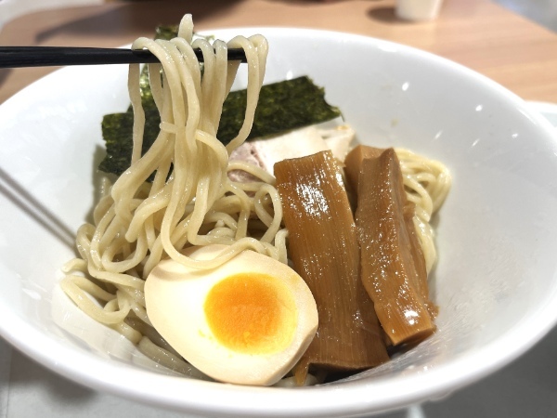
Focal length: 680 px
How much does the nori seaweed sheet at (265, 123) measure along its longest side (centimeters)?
It's 9 cm long.
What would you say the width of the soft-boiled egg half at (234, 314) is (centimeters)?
Around 4 cm, I'd say.
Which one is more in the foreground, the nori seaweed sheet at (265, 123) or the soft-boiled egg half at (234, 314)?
Closer: the soft-boiled egg half
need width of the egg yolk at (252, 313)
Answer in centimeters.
Around 3 cm, I'd say.
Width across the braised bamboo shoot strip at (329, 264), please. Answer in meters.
About 0.02 m, judging by the image.
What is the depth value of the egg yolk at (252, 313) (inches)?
The egg yolk at (252, 313) sits about 8 in away.
